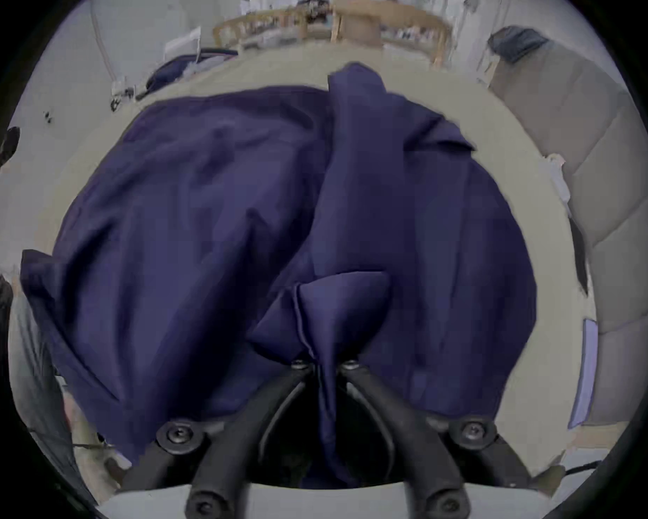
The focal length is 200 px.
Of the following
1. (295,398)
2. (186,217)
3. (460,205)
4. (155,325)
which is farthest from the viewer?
(460,205)

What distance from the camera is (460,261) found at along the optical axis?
130 mm

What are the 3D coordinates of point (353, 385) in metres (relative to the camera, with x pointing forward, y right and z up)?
(0.068, 0.012, -0.049)

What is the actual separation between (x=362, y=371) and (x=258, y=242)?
89 millimetres

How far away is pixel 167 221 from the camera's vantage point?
0.382 feet

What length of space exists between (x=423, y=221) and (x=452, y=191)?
5.2 cm

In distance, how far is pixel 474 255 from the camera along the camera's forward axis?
0.431ft

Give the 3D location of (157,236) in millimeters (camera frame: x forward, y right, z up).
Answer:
(112, -121, 17)

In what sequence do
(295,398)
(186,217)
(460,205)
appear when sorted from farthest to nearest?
(460,205), (186,217), (295,398)

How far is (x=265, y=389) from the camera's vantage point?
67 mm

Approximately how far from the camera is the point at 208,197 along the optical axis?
0.127 metres

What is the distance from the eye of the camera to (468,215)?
0.141 m

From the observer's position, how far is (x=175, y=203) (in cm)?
12.2

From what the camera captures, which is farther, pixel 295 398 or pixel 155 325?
pixel 155 325

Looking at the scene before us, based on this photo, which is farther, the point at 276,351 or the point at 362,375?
the point at 276,351

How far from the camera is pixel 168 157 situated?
0.132 m

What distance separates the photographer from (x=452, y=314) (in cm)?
12.0

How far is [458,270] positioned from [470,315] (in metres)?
0.035

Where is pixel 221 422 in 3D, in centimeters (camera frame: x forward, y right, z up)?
(4.8, -3.6, -5.6)

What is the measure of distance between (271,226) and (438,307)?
0.122m

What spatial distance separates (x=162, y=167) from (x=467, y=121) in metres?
0.364

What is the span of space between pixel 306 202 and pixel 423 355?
129 mm

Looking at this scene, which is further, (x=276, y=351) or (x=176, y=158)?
(x=176, y=158)
